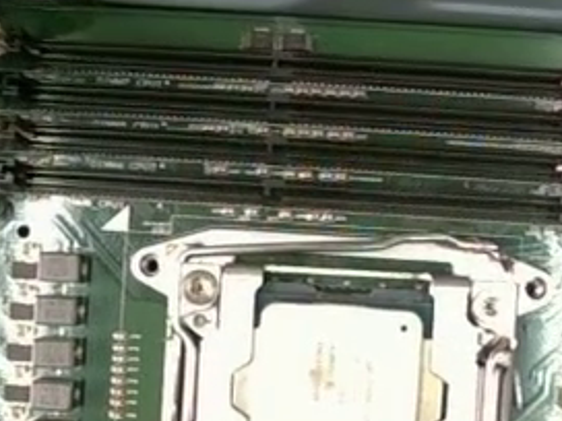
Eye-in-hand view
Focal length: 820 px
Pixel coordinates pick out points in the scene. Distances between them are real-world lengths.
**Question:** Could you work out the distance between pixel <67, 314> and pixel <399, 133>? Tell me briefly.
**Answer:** Roughly 3.6 in in a straight line.

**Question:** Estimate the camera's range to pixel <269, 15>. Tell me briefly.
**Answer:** It's 8.2 in away.

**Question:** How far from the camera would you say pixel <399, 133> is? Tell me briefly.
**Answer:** Its depth is about 8.1 in.

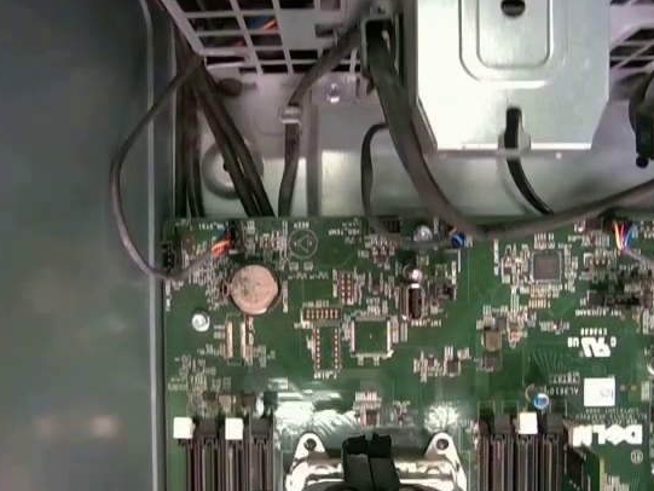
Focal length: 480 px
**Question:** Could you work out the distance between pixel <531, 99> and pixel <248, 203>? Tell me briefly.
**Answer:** Roughly 5.0 in in a straight line.

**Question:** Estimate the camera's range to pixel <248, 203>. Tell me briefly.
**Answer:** It's 8.4 in away.

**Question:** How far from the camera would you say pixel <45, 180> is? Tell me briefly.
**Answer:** Its depth is about 5.0 in.

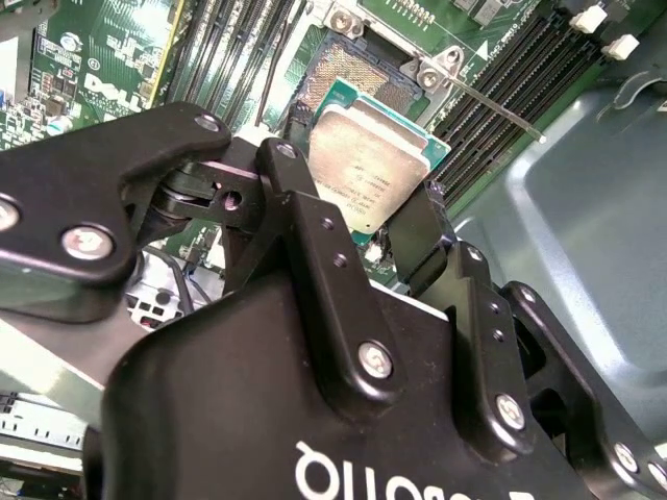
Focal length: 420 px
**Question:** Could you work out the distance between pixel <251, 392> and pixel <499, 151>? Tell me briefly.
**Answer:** Roughly 7.6 in in a straight line.

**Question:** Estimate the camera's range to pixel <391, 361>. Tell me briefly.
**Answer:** It's 2.7 in away.

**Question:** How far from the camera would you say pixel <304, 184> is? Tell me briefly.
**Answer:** Its depth is about 4.2 in.

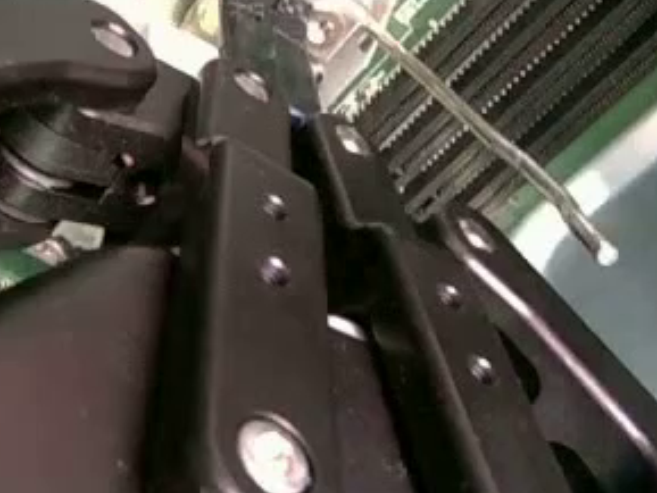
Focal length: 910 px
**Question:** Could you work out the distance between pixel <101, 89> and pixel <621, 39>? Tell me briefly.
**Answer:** Roughly 4.3 in in a straight line.

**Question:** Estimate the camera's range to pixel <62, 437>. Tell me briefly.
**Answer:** It's 2.7 in away.

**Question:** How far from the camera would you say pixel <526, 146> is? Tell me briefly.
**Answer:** Its depth is about 7.5 in.

